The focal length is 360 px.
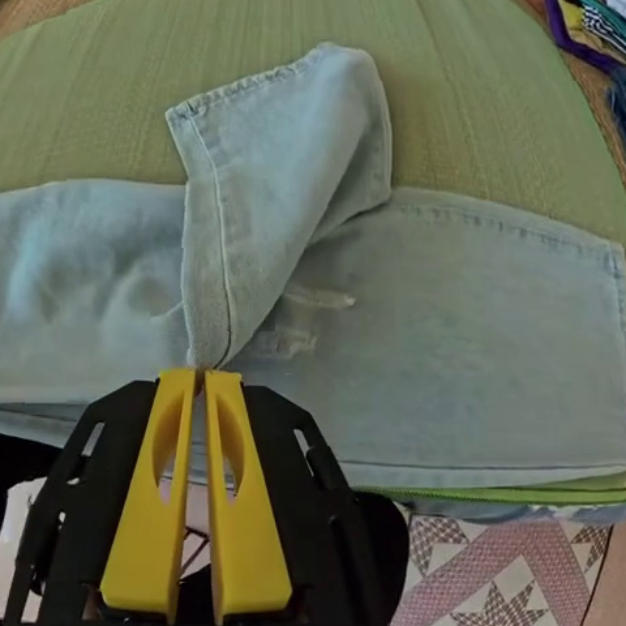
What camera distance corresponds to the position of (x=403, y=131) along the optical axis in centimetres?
37.5

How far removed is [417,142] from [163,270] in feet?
0.95

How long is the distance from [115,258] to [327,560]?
332mm

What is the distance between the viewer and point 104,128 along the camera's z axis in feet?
1.22

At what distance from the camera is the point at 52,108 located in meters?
0.39

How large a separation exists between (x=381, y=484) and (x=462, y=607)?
0.92 metres

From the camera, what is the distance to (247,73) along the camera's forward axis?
0.40m

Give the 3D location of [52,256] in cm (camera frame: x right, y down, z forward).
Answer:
(-25.5, -6.9, 30.4)

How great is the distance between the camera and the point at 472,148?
0.37 meters

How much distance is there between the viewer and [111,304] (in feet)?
0.99

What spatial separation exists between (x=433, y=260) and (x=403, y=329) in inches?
2.72

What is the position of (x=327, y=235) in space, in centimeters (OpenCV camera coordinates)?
(1.5, -6.8, 32.7)

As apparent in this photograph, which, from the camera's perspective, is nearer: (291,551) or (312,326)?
(291,551)

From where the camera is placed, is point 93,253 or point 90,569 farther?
point 93,253

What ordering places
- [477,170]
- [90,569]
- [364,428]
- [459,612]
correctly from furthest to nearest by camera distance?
[459,612] → [477,170] → [364,428] → [90,569]

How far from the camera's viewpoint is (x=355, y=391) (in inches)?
11.51

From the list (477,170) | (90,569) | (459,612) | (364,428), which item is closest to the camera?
(90,569)

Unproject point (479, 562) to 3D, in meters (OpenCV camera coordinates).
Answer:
(0.506, 0.624, 0.819)

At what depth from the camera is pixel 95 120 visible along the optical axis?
378 millimetres

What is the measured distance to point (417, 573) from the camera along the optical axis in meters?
0.81

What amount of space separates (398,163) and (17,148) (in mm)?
486

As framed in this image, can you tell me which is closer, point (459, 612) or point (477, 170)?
point (477, 170)

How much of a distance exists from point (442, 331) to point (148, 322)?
0.25 metres
